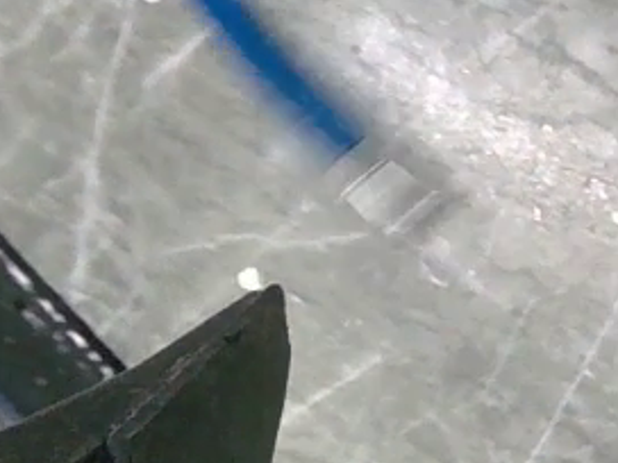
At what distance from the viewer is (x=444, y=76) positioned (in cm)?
28.8

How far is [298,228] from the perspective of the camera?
0.34 metres

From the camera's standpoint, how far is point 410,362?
0.32 m

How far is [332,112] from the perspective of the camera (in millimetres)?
318

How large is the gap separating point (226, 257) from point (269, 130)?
0.05 m

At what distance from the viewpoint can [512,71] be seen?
0.27m

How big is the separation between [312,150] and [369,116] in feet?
0.09

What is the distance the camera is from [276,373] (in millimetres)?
148

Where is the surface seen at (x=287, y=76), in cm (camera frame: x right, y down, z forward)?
(-0.6, -5.1, 32.7)

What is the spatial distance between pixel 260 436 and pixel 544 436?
0.17m

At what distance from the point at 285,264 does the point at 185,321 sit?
0.06 m

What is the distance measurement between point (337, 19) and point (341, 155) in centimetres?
4.3

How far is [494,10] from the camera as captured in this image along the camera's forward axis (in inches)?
10.77

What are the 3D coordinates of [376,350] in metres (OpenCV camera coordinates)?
(0.023, 0.039, 0.324)

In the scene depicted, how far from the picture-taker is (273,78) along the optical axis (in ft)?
1.08

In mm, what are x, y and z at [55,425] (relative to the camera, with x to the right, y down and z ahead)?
(-23, 18, 101)

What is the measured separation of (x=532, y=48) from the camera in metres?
0.27

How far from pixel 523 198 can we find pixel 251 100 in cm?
10.7
